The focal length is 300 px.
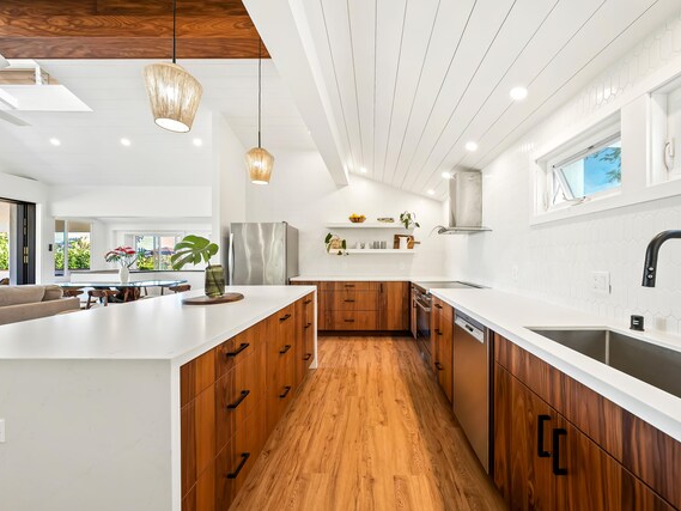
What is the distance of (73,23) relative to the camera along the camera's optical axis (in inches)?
94.9

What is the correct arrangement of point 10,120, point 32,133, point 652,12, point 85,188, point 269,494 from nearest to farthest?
point 652,12 → point 269,494 → point 10,120 → point 32,133 → point 85,188

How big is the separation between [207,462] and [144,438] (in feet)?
0.97

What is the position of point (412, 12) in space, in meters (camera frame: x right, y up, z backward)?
(0.36, 1.21, -1.51)

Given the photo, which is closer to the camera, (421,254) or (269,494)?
(269,494)

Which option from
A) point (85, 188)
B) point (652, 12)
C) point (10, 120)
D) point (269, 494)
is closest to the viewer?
point (652, 12)

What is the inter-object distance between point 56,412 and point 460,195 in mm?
3336

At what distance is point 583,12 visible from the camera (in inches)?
47.2

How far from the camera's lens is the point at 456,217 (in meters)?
3.23

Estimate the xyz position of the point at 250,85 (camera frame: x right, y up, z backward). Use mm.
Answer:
(-1111, 2118, -3815)

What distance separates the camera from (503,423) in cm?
133

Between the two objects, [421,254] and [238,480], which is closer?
[238,480]

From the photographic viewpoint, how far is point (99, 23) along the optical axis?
7.91 ft

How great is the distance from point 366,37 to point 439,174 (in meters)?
2.22

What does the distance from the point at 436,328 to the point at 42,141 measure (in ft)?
23.7

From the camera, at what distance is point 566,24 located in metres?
1.28

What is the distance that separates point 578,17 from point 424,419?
93.9 inches

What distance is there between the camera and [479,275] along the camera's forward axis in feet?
11.2

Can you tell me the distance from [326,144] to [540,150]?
6.58ft

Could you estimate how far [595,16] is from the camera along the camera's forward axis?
1202mm

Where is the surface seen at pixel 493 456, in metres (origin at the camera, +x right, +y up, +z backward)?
(0.74, -0.97, -1.45)

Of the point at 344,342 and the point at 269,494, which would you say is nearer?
the point at 269,494

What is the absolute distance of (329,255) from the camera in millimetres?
5255
